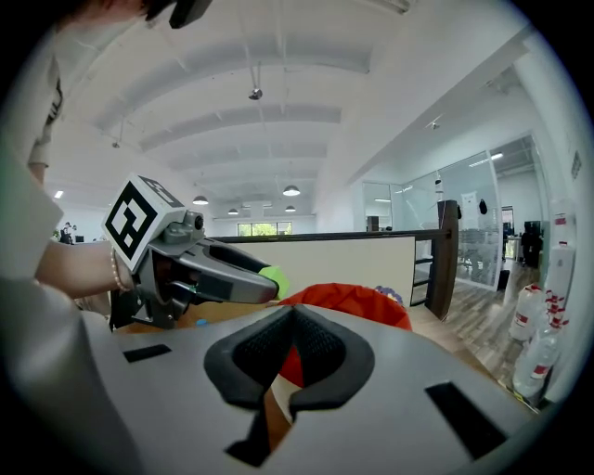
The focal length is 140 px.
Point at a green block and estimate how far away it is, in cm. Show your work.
Location: (273, 273)
Opposite edges: (267, 267), (285, 293)
Size in pixels = sqrt((285 - 267)^2 + (293 - 267)^2) = 32 px
True size ≈ 3.6 cm
Distance from the camera = focal length * true size / size in pixels = 140 * 3.6 / 32 = 15.8 cm
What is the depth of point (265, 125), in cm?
282.4
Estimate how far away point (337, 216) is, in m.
4.155
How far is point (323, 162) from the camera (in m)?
4.317
